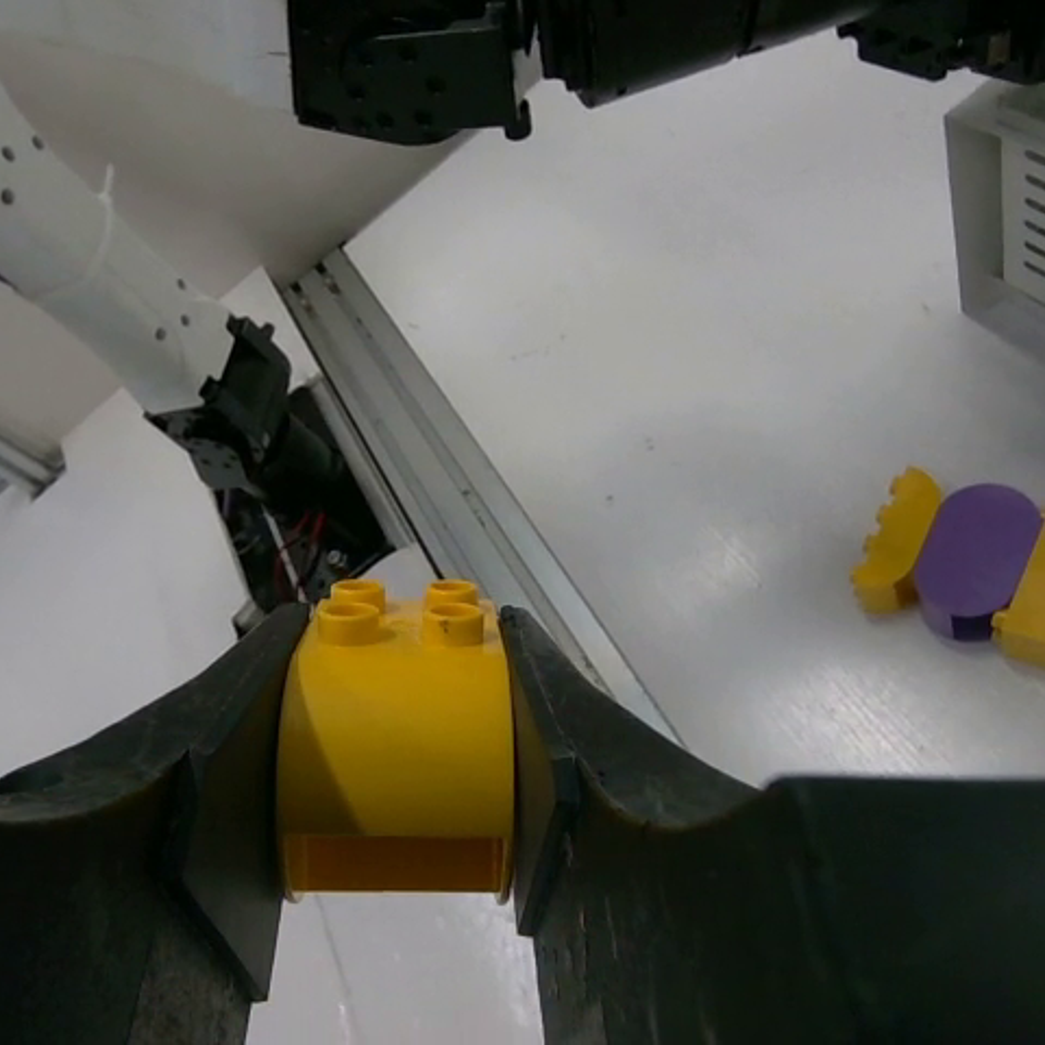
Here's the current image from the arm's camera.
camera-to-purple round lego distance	357 mm
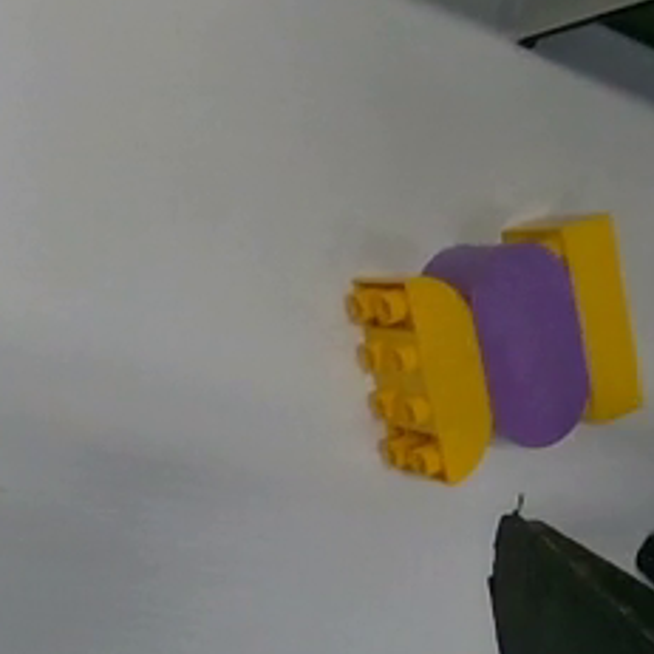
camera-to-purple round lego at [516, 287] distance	328 mm
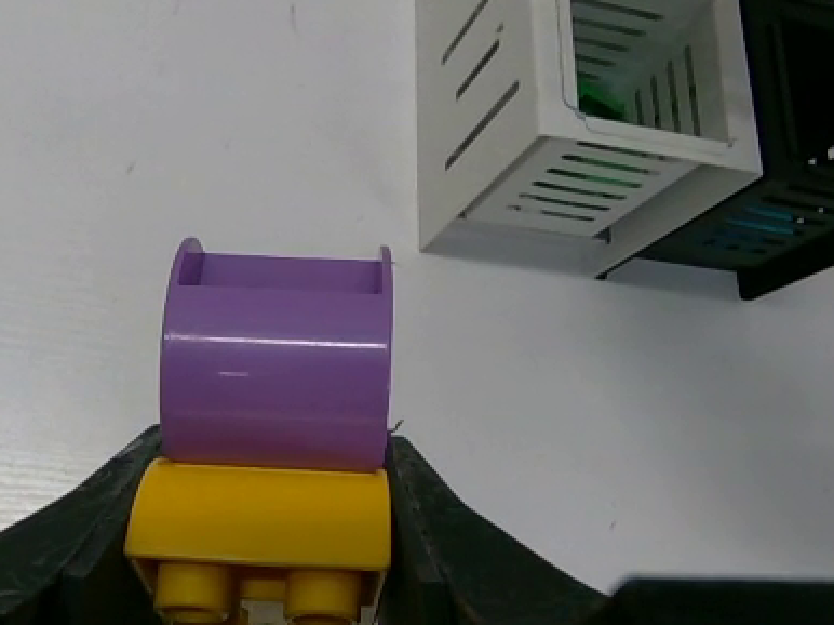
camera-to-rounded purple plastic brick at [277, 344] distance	114 mm
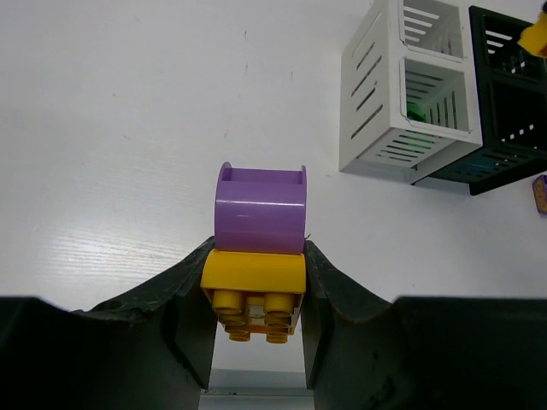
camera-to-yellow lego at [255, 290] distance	108 mm
